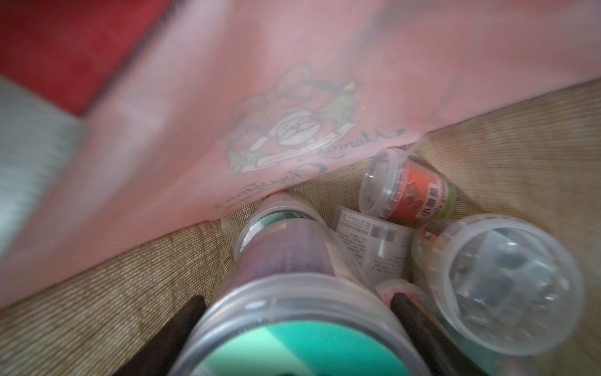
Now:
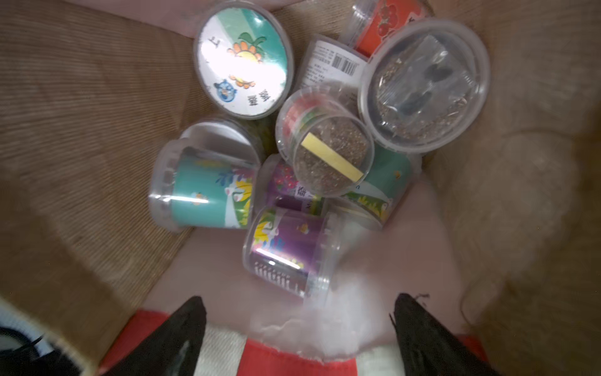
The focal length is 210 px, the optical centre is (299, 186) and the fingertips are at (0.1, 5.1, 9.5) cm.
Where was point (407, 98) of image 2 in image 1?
[487, 287]
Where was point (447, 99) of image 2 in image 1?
[534, 285]
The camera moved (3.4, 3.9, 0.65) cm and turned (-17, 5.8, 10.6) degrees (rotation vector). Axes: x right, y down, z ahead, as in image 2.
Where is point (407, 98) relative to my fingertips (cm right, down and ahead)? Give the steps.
In image 1: (487, 287)
Lens distortion: small, but non-square pixels can throw off triangulation
Depth ≈ 13.4 cm
Right of the camera ≈ 6.9 cm
Down from the camera ≈ -5.2 cm
From the fingertips = (right, down, depth) - fingertips = (6.9, -5.2, 13.4) - (0.1, 5.1, 9.5) = (6.8, -10.3, 3.9) cm
Between the fingers? no
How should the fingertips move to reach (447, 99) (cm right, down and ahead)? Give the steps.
In image 1: (534, 285)
Lens distortion: small, but non-square pixels can throw off triangulation
Depth ≈ 13.0 cm
Right of the camera ≈ 9.2 cm
Down from the camera ≈ -5.0 cm
From the fingertips = (right, down, depth) - fingertips = (9.2, -5.0, 13.0) - (0.1, 5.1, 9.5) = (9.1, -10.1, 3.5) cm
Between the fingers? no
